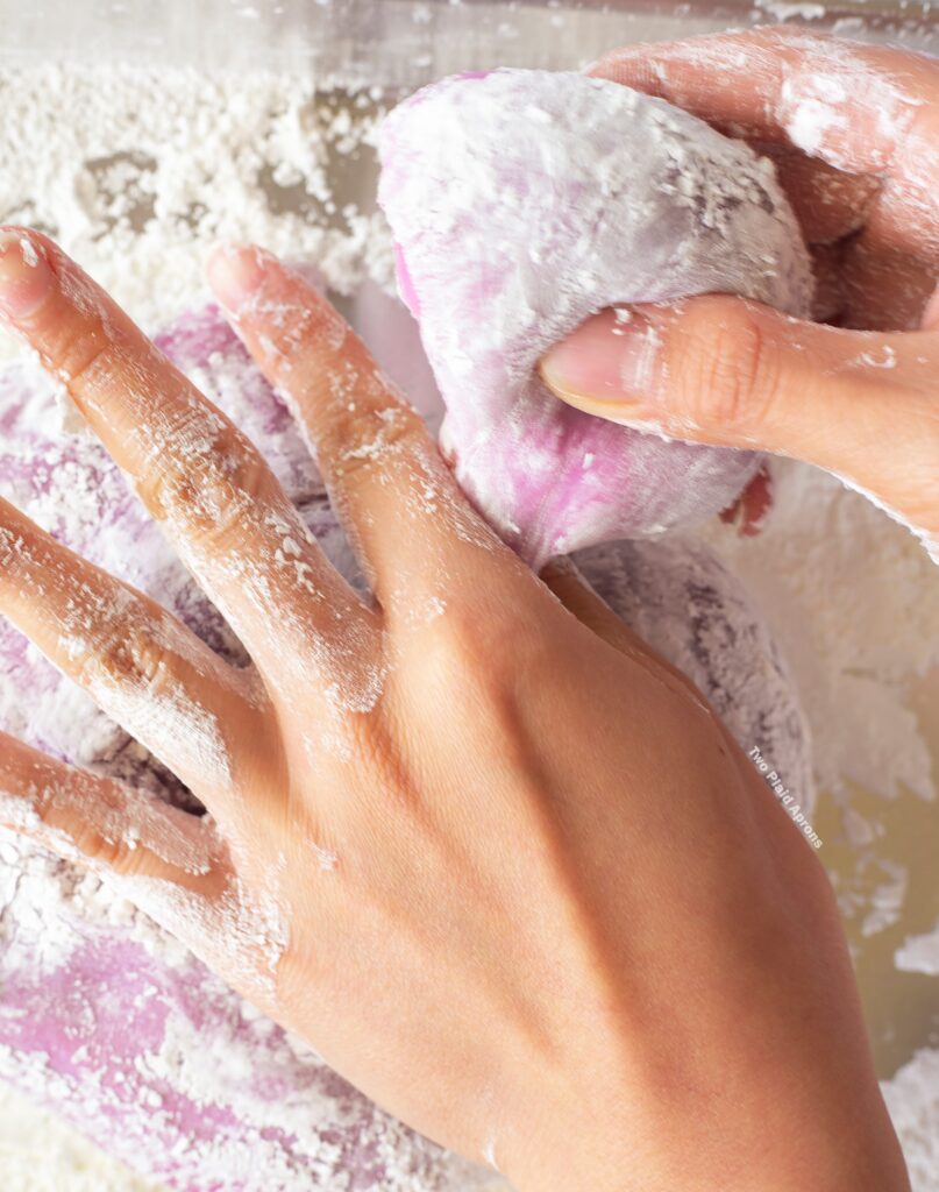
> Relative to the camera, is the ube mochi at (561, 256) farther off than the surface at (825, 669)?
nope
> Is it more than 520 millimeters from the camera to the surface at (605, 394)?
nope
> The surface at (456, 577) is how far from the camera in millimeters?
Roughly 254 millimeters from the viewpoint.
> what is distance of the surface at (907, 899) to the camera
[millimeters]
Its depth is about 352 millimeters.
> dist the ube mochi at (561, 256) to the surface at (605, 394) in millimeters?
It comes to 20 millimeters.
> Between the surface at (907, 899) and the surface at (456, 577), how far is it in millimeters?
Looks like 152 millimeters.
